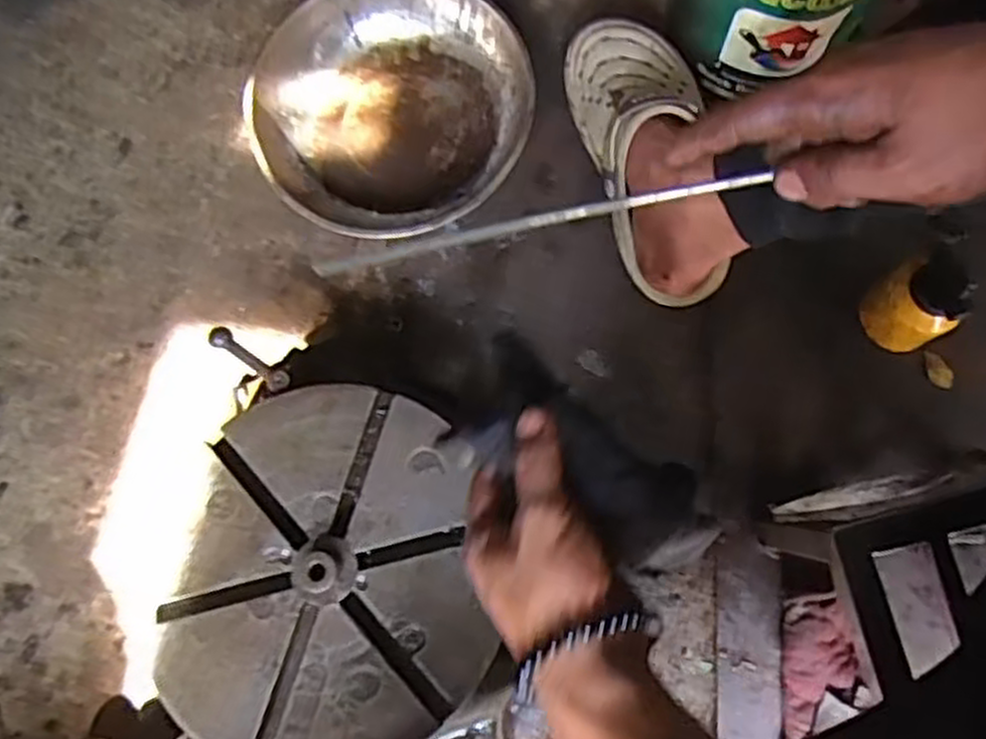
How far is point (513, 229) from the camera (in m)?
0.369
